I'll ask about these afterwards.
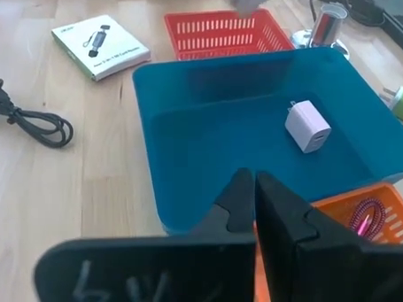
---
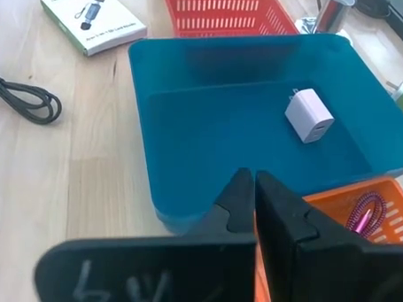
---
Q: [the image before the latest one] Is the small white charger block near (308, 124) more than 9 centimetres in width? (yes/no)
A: no
